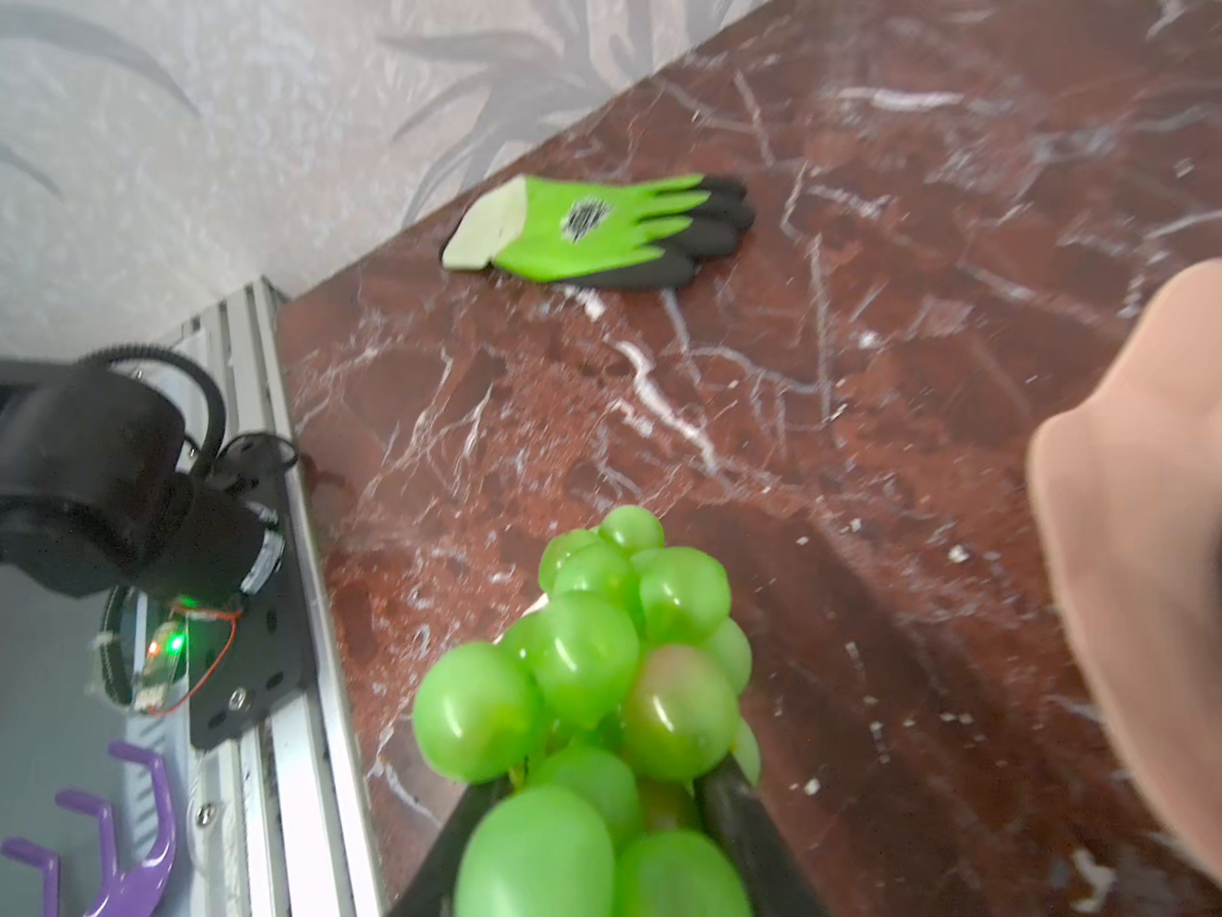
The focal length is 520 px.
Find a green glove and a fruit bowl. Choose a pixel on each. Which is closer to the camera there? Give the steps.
Green glove: pixel (624, 237), depth: about 37.3 cm
Fruit bowl: pixel (1194, 364), depth: about 19.8 cm
Comparison: 19.8 < 37.3
Closer to the camera: fruit bowl
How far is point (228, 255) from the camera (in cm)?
50.4
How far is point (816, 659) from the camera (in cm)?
22.6
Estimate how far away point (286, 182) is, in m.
0.49
